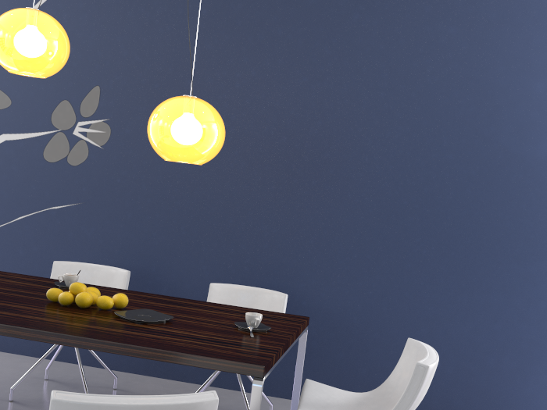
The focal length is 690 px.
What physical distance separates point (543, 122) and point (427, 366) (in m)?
2.22

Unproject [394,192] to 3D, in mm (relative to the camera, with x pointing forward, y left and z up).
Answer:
(4597, -807, 83)

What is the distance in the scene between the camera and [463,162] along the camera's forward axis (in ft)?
14.8

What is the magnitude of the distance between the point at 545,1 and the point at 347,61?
1311mm

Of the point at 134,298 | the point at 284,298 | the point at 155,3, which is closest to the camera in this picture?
the point at 134,298

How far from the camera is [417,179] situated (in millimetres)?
4566

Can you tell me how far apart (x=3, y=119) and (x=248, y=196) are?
189 centimetres

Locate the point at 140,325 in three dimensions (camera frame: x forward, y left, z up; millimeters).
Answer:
(3118, 594, -539)

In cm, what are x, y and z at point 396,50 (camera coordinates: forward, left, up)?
(459, -81, 102)

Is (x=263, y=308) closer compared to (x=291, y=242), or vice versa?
(x=263, y=308)

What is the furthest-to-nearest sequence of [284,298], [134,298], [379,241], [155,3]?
[155,3] → [379,241] → [284,298] → [134,298]

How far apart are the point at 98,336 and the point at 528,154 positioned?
2.97 m

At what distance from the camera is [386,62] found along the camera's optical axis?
15.1ft

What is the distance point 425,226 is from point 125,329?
2.29 metres

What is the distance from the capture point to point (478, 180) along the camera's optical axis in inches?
177

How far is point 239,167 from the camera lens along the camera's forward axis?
4812 mm

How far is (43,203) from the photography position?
5115 mm

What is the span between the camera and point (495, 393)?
4.47 metres

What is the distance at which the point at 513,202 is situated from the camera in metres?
4.44

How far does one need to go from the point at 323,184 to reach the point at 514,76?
1428mm

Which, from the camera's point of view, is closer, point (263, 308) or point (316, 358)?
point (263, 308)

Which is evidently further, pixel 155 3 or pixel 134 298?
pixel 155 3

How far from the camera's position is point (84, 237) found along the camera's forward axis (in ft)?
16.6
